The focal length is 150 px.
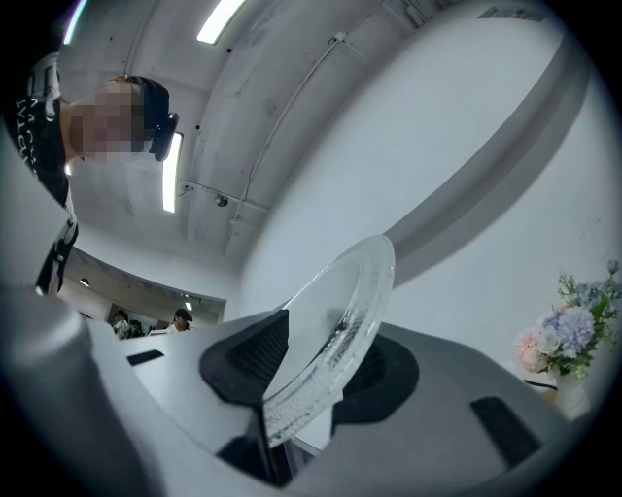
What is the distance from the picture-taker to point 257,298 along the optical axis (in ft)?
5.17

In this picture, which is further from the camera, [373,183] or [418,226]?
[373,183]

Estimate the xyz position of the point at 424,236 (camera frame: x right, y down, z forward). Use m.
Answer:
(0.475, -0.033, 0.518)

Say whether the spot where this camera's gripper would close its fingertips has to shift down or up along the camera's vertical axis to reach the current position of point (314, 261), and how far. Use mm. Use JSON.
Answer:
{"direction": "down", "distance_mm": 49}

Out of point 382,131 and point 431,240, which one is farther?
point 382,131

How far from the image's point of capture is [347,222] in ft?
2.32

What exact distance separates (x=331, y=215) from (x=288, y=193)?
1069mm

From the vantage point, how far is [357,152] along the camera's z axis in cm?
79.8

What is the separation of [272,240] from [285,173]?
0.97 meters

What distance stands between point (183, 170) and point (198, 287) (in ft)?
6.96

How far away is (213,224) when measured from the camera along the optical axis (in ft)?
8.30

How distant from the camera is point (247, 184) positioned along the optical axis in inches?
72.06

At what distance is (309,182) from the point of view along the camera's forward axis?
4.203 ft

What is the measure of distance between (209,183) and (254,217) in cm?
91.5

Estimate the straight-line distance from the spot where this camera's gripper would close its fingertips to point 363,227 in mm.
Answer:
570

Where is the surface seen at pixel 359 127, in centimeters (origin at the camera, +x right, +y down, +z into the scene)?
(35.2, -83.1, 85.2)

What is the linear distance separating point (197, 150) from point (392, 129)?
2296 mm

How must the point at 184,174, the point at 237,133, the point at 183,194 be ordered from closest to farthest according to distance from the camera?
the point at 237,133
the point at 184,174
the point at 183,194

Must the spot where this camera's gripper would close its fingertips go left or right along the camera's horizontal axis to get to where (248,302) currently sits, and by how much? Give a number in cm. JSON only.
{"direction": "left", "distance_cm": 83.4}

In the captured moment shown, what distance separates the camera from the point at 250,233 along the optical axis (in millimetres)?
2678

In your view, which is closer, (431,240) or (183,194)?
(431,240)

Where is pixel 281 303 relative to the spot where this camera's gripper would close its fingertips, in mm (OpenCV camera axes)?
(-204, 390, 934)

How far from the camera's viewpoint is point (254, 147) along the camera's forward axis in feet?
5.53

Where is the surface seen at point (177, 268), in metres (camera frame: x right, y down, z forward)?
(-2.623, 0.481, 2.309)

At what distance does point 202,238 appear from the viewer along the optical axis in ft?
9.06

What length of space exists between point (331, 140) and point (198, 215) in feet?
8.40

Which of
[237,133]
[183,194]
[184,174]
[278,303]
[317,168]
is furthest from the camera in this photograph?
[183,194]
